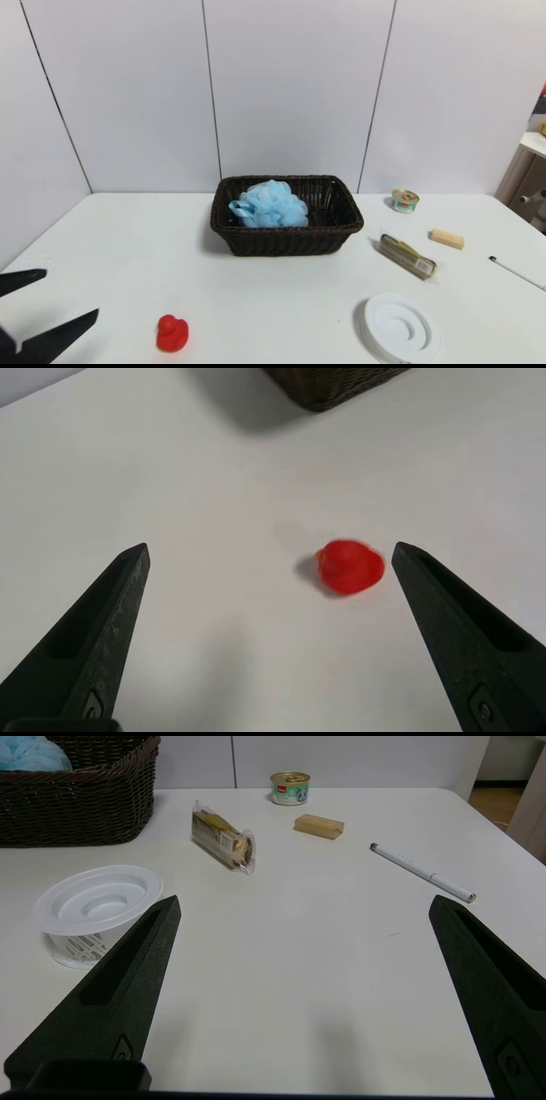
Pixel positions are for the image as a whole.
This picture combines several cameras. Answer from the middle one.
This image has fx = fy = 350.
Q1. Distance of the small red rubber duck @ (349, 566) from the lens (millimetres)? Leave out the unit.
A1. 265

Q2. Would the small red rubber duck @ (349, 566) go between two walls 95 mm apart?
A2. yep

